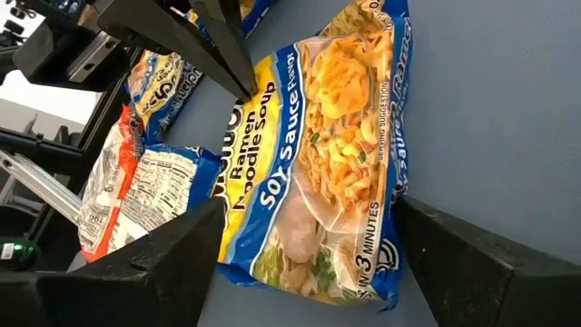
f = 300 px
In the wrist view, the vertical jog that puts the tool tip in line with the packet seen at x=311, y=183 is 0.6 cm up.
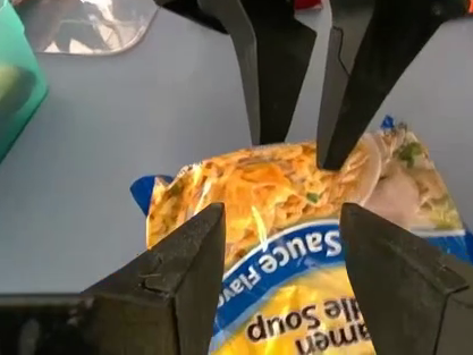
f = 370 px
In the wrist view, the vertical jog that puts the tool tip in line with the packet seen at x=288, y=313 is 3.8 cm down.
